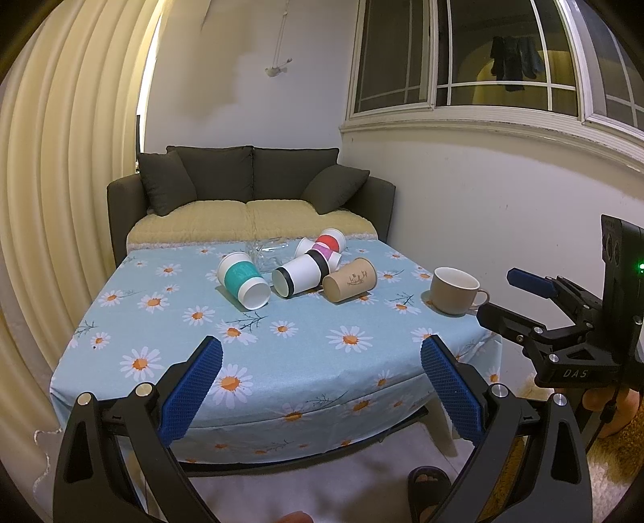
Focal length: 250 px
Distance from camera: which is greater, the spot at (502, 118) or the spot at (212, 170)? Use a full sentence.
Answer:
As for the spot at (502, 118) and the spot at (212, 170), the farther away is the spot at (212, 170).
Which is the far one, the spot at (479, 230) or the dark sofa at (250, 181)? Use a full sentence.
Answer:
Depth comparison of the spot at (479, 230) and the dark sofa at (250, 181): the farther is the dark sofa at (250, 181).
Is the spot at (470, 185) or the spot at (417, 105) the nearer one? Use a full sentence.
Answer:
In the comparison between the spot at (470, 185) and the spot at (417, 105), the closer to the camera is the spot at (470, 185).
The spot at (373, 83) is how far from the camera? Give it in cm. Use a full sentence.
Answer:
As far as I can tell, the spot at (373, 83) is 120.8 cm from the camera.
Need depth of the spot at (387, 179) from the camera. Give it in cm. Tell me briefly.
Answer:
The depth of the spot at (387, 179) is 123.0 cm.
Can you estimate how far the dark sofa at (250, 181) is from the spot at (502, 118)? Give it in cm. Use a full sentence.
Answer:
The dark sofa at (250, 181) lies at a distance from the spot at (502, 118) of about 134.7 cm.
Estimate the distance that separates the spot at (470, 185) and the spot at (373, 83). Give it in cm. Use a full sentence.
Answer:
Measured in 3D, the distance from the spot at (470, 185) to the spot at (373, 83) is 98.2 cm.
